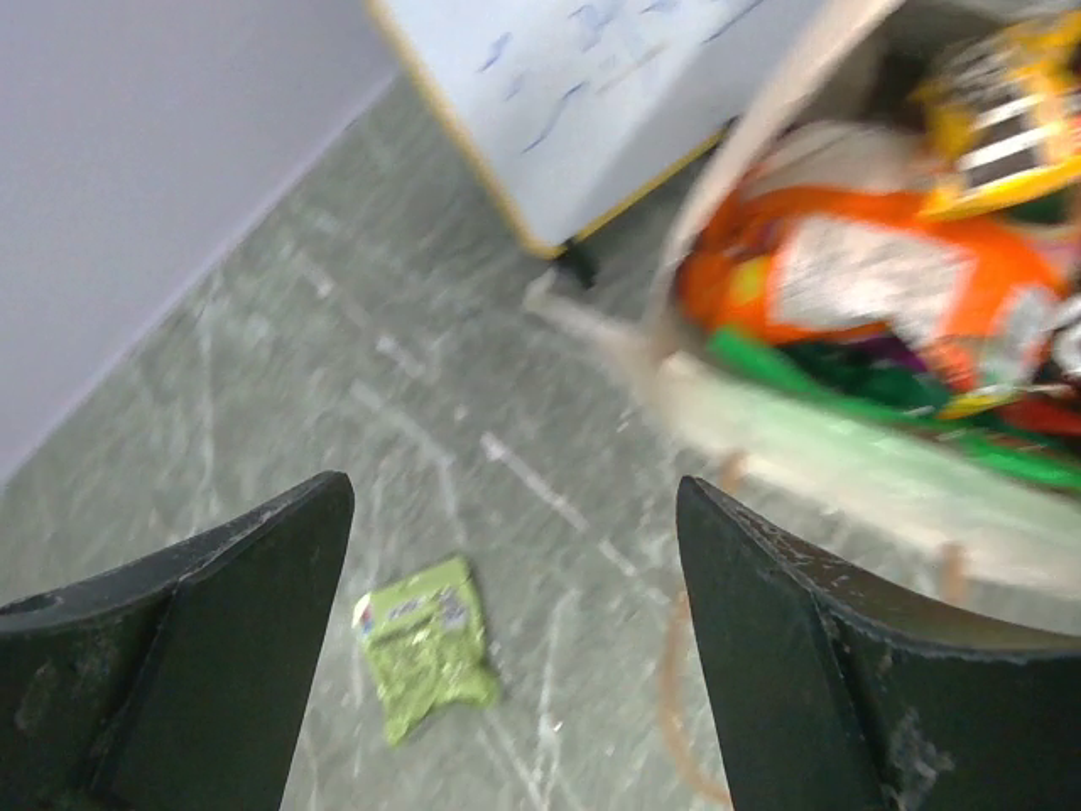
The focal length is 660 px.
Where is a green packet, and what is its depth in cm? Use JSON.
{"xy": [418, 624], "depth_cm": 45.0}
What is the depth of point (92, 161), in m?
0.434
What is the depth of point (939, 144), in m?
0.238
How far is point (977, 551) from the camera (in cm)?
21.1
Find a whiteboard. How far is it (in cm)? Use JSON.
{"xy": [576, 102], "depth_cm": 44.8}
